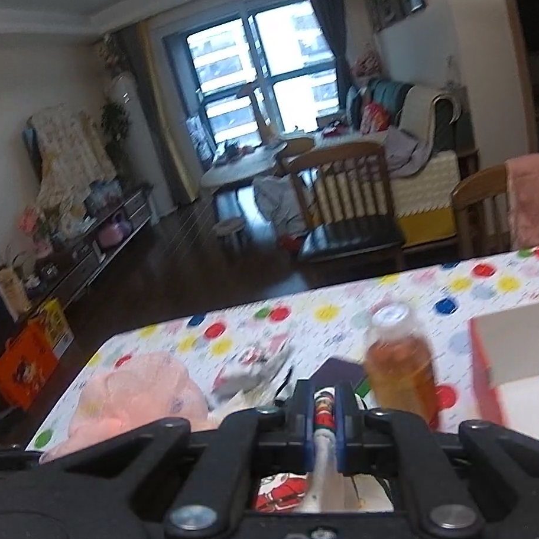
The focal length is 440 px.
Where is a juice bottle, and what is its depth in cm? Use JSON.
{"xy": [398, 360], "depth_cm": 36.5}
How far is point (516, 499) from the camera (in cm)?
6.4
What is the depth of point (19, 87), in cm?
275.8
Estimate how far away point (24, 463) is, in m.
0.215
